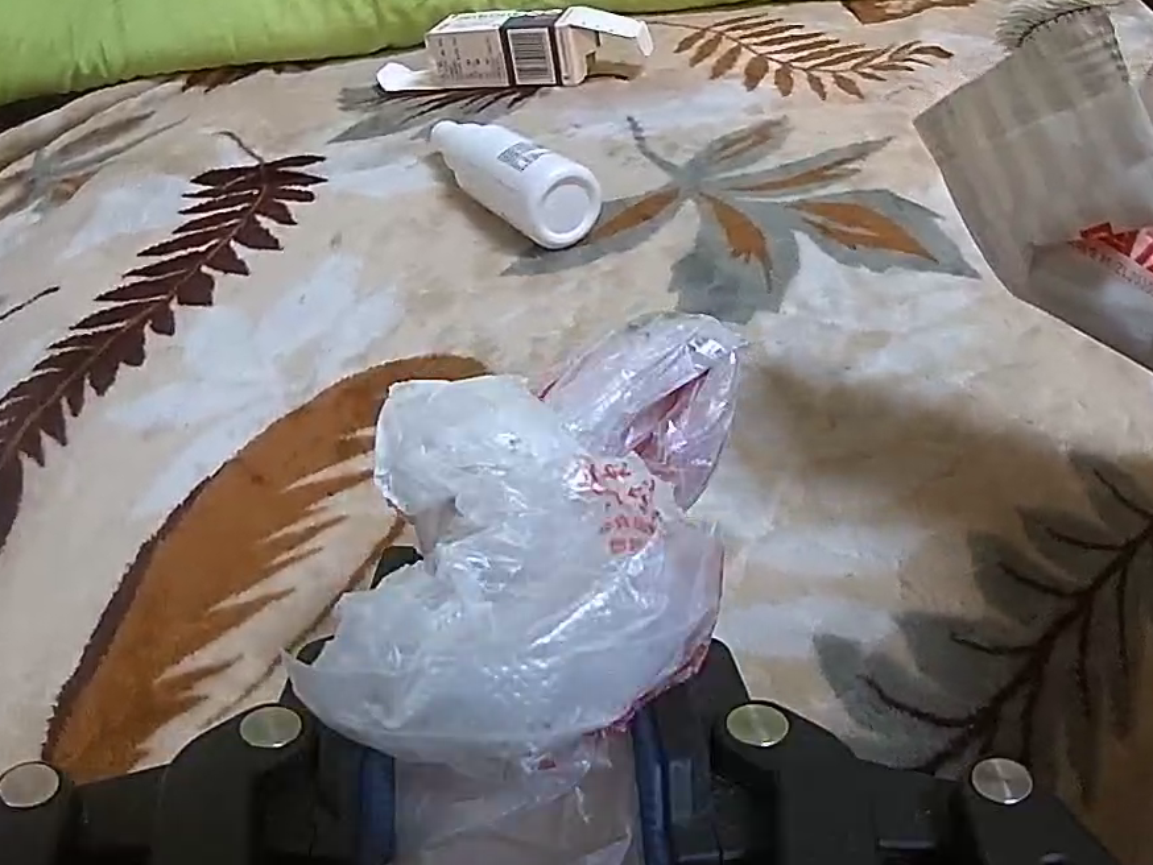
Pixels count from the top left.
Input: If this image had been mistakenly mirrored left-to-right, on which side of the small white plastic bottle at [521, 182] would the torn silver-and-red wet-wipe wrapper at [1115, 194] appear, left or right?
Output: Left
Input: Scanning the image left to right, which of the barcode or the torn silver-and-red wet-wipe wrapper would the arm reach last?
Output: The torn silver-and-red wet-wipe wrapper
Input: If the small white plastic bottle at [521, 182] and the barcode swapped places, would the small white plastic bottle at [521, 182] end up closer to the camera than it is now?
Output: No
